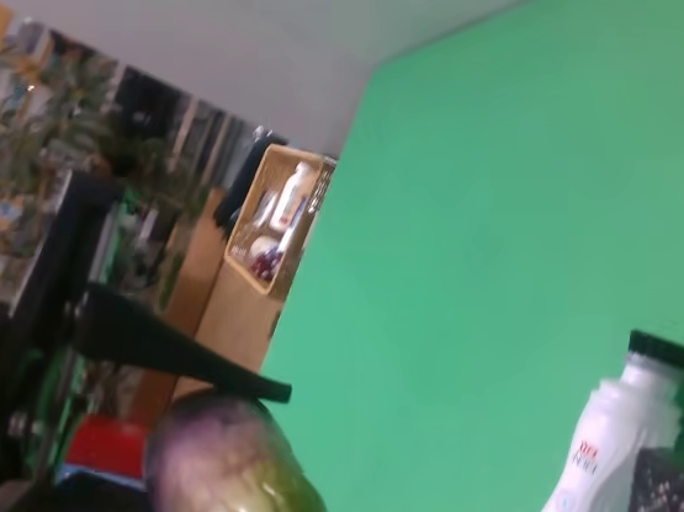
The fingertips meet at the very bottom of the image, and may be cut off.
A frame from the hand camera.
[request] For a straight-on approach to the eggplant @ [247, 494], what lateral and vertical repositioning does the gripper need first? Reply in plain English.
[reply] The planar move that aligns the end effector with the eggplant @ [247, 494] is 21 mm left and 21 mm down.
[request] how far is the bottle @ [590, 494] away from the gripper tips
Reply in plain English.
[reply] From the end effector fingertips to the bottle @ [590, 494] it is 236 mm.
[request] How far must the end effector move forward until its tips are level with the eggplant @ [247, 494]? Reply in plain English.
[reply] To be level with the eggplant @ [247, 494], the gripper must still advance 27 mm.
